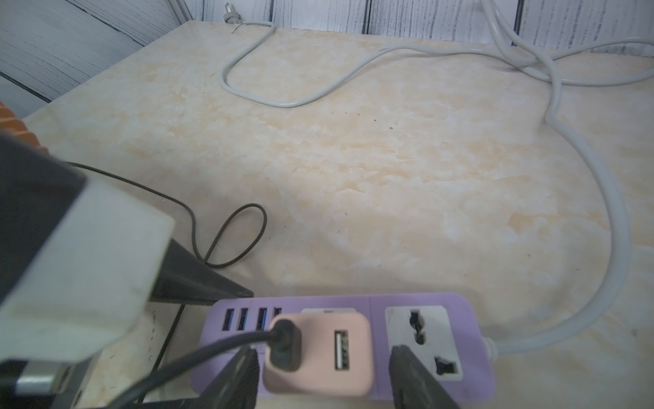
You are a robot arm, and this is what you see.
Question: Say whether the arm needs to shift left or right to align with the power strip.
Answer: right

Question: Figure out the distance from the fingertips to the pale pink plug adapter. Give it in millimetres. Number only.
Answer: 20

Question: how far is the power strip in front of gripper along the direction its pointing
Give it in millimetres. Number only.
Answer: 15

